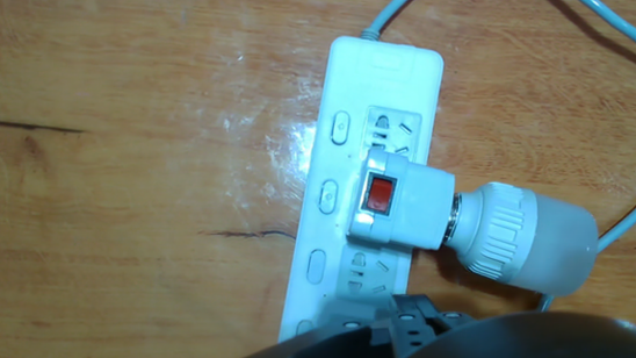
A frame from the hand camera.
(1) Which is further into the scene, the point at (78, 245) or the point at (481, 240)?
Solution: point at (78, 245)
(2) So how far away from us is the point at (539, 106) in this picture, in centimeters? Just the number.
Solution: 34.6
(3) The point at (477, 144) and the point at (539, 106): distance, in centimeters? Just the number.
Solution: 4.8
(4) Please compute the straight-line distance between the point at (78, 245) and the point at (154, 15). [centimeters] Just the number.
Solution: 16.1
(5) The point at (157, 257) is how far from the point at (481, 240), in centimeters? Just the number.
Solution: 20.7
(6) Tell me the distance from the viewpoint to the point at (154, 15). [centimeters] Just the number.
Solution: 35.6
